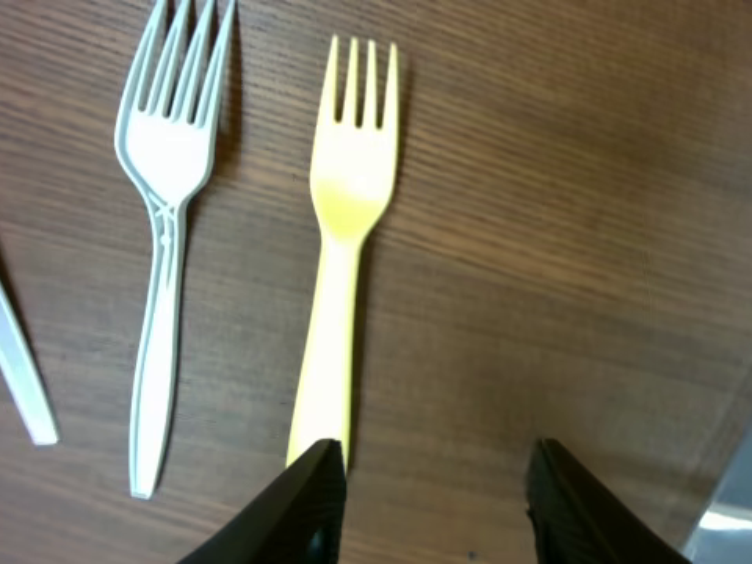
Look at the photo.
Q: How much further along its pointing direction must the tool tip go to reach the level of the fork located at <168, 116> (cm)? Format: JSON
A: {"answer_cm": 8.3}
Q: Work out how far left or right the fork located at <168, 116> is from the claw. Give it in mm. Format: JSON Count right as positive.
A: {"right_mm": -79}
